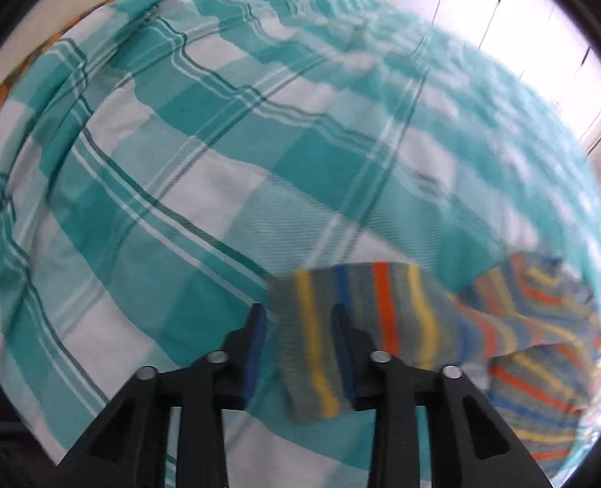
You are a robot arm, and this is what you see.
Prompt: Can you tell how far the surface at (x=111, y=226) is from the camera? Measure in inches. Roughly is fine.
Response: About 6 in

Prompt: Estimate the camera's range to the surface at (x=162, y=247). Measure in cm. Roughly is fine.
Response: About 16 cm

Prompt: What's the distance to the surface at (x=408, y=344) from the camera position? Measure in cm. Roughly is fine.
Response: About 14 cm

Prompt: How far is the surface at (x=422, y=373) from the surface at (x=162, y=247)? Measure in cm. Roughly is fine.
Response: About 18 cm

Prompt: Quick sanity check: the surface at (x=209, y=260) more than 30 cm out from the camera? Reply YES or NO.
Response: NO

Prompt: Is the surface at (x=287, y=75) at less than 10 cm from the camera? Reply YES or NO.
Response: NO

